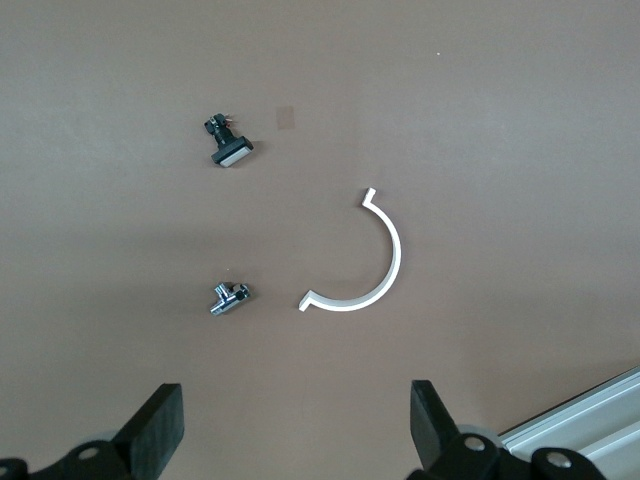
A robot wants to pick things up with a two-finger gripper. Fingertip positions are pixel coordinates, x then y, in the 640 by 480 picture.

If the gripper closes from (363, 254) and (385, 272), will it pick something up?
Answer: No

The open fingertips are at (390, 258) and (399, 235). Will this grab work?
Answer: No

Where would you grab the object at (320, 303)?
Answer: [[378, 273], [396, 284]]

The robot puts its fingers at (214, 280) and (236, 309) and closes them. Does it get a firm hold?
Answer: Yes

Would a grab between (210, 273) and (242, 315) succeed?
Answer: Yes

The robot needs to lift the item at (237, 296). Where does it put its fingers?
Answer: [[216, 277], [237, 310]]

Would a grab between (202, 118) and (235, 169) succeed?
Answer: Yes

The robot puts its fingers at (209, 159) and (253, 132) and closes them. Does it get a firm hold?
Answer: Yes

